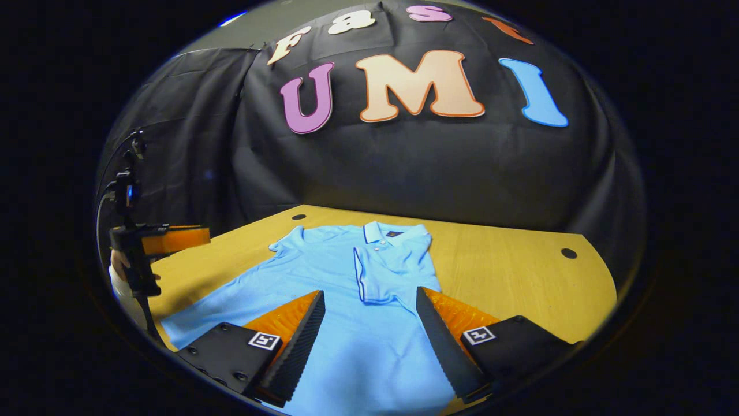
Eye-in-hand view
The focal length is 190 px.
measured depth of the spot at pixel column 410, row 161	510 millimetres
measured depth of the spot at pixel column 457, row 135	419 millimetres
measured depth of the spot at pixel column 284, row 142	657 millimetres
